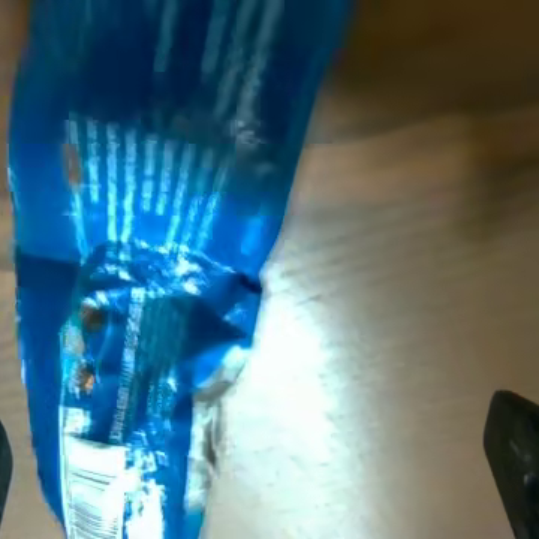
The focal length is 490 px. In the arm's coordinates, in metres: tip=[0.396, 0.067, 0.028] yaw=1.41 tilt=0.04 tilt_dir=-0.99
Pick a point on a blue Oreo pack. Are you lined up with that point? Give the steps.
Blue Oreo pack: at (165, 90)
Where the gripper would land: (237, 331)
Gap right in the image ≈ -0.012 m
Gap up in the image ≈ 0.063 m
Image right, in the arm's axes = (cos(yaw), sin(yaw)) = (cos(1.41), sin(1.41)) = (0.160, 0.987)
Image up, in the arm's axes = (-sin(yaw), cos(yaw)) = (-0.987, 0.160)
Move = gap right · image right + gap up · image up = -0.012 · (0.160, 0.987) + 0.063 · (-0.987, 0.160) = (-0.064, -0.002) m
Target = tip + move = (0.396, 0.067) + (-0.064, -0.002) = (0.332, 0.065) m
Length of the move = √((-0.064)² + (-0.002)²) = 0.064 m
Lined up (within 0.02 m)? 0.064 ≥ 0.02, so no
